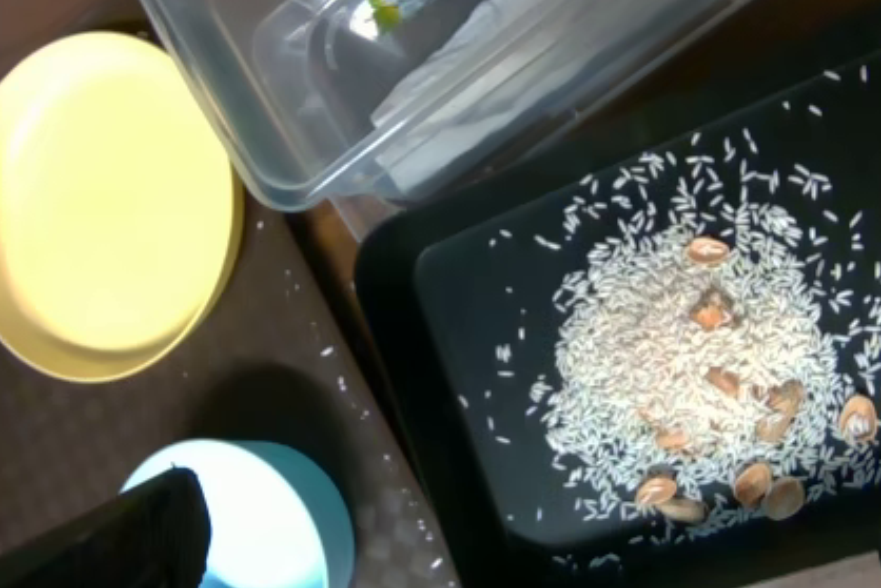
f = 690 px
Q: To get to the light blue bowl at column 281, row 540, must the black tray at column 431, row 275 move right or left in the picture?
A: left
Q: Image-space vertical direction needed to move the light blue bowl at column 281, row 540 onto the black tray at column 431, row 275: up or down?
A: up
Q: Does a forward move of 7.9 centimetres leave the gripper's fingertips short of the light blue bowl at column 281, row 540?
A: Yes
